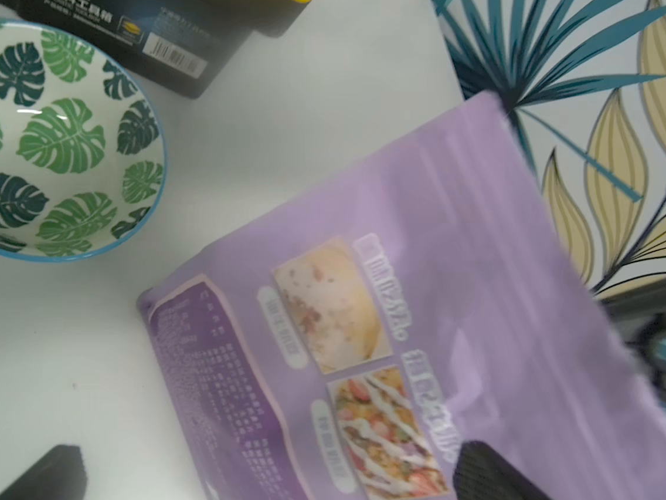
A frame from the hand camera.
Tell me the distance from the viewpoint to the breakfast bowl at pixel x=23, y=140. 0.204 m
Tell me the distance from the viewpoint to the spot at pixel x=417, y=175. 0.123 m
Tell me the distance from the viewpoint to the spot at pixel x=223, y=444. 0.189 m
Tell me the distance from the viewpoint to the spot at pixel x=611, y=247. 0.590 m
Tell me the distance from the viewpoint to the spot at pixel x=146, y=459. 0.221 m
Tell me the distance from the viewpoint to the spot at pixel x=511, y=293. 0.114 m
